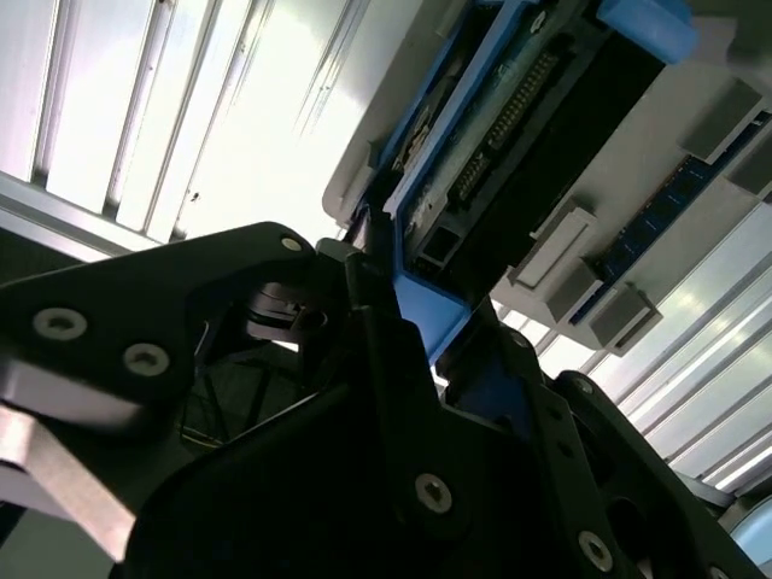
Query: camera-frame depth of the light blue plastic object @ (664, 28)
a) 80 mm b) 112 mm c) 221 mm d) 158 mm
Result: a
